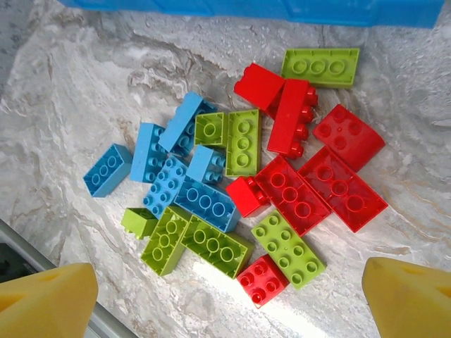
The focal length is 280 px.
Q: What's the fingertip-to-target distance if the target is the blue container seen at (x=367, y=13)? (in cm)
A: 21.7
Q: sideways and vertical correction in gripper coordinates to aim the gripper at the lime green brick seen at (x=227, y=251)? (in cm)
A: right 0.1 and down 10.5
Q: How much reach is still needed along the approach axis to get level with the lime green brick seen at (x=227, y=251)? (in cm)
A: 12.8
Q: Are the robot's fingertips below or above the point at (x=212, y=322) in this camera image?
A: above
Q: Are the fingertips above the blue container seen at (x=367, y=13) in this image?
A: no
